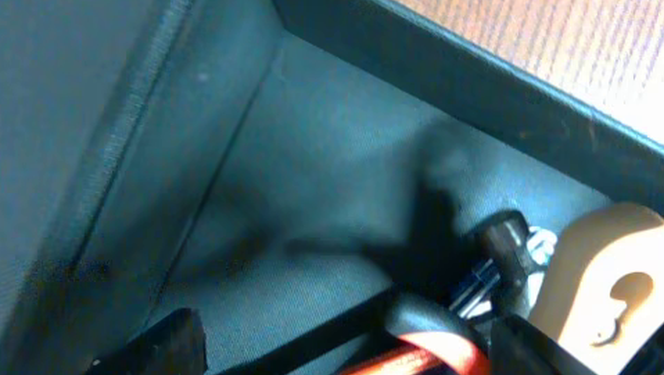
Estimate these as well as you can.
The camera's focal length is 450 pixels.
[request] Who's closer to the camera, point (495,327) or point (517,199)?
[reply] point (495,327)
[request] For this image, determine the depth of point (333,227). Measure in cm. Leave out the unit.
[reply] 16.6
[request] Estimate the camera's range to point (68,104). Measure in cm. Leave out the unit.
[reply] 8.8
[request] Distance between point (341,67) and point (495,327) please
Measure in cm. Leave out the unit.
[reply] 10.5
